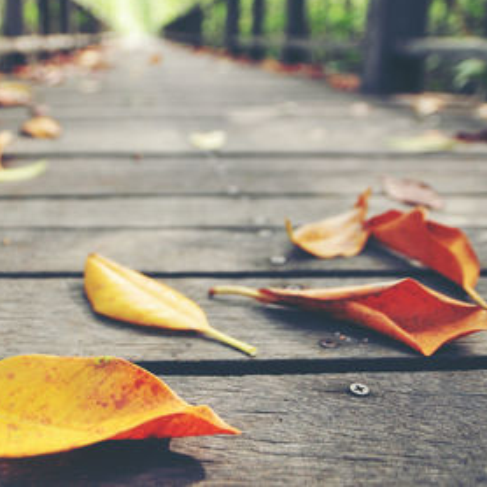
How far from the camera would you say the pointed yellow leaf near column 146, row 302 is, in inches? About 13.1 in
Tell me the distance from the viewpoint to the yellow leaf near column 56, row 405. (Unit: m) About 0.259 m
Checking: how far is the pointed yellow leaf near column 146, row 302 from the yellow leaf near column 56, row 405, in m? About 0.087 m
